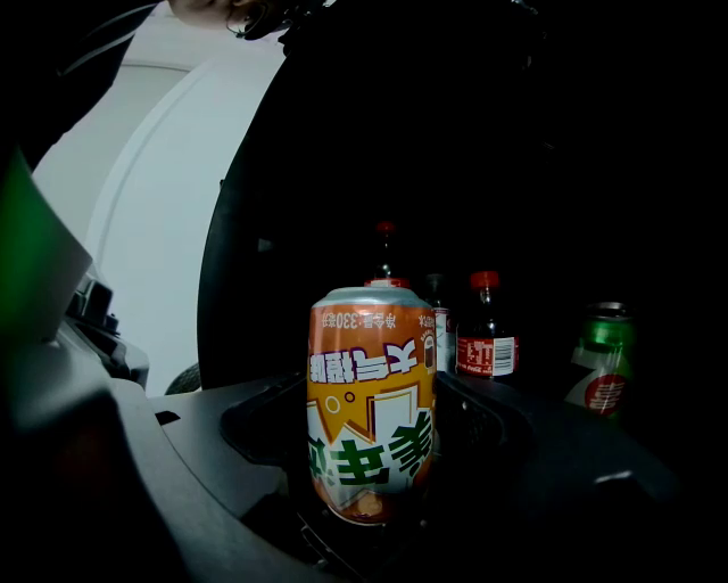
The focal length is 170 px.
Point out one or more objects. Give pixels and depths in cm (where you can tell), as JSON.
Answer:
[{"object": "orange drink can", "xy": [371, 421], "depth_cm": 5.5}, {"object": "fridge stand cola bottles", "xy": [488, 336], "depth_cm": 12.0}, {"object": "green can", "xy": [602, 364]}]

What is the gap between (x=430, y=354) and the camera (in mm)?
69

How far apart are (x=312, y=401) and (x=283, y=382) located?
1.5 cm

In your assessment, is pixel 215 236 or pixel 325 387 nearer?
pixel 325 387

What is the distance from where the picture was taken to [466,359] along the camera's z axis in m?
0.13

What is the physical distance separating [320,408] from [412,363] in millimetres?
42

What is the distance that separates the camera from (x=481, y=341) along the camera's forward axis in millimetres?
120

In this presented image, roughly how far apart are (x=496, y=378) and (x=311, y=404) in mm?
132

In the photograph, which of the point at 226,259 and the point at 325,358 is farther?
the point at 226,259

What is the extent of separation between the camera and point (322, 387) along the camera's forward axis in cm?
6.3

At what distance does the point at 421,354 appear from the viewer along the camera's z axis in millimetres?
65

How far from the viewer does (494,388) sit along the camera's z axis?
5.4cm

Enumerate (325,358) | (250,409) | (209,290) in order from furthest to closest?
(209,290)
(325,358)
(250,409)

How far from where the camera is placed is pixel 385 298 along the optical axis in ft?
0.22

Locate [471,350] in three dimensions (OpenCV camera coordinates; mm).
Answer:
(86, 50, 125)

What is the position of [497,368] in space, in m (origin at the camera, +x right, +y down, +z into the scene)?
(0.101, 0.061, 0.108)

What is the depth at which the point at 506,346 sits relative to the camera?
109mm

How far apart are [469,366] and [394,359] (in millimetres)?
104
